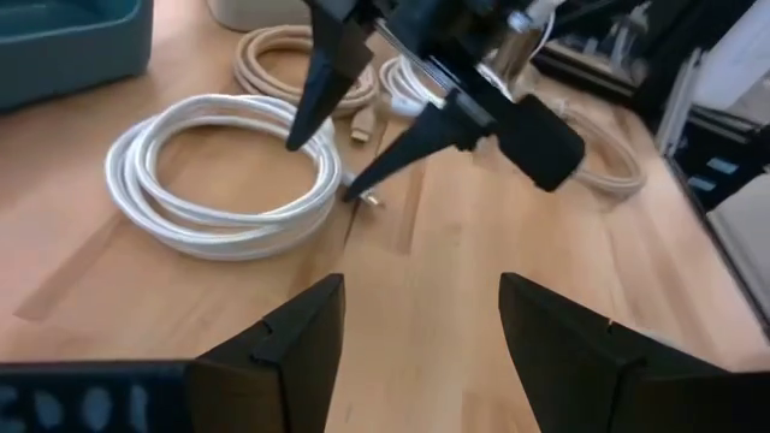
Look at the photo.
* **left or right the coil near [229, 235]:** left
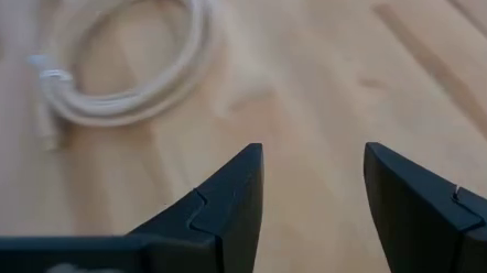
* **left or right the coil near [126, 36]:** left
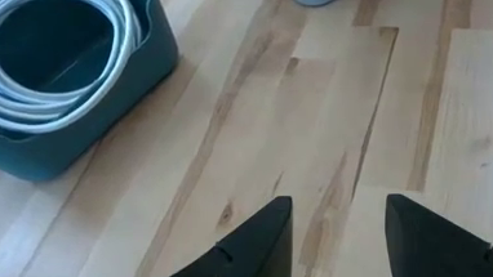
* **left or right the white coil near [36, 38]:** left
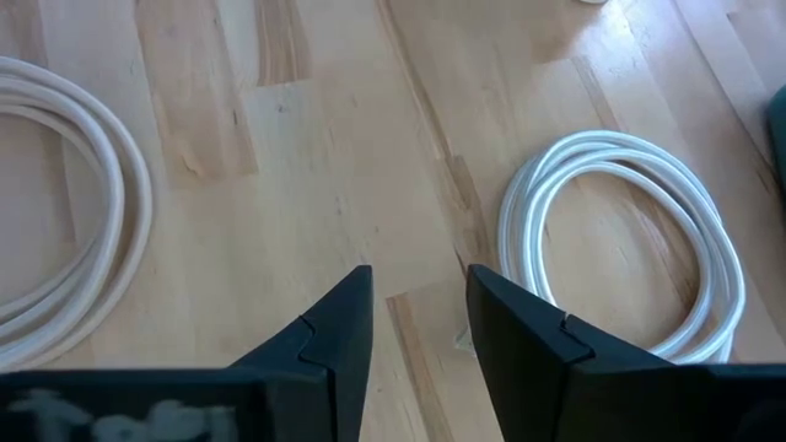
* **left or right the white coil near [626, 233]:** right
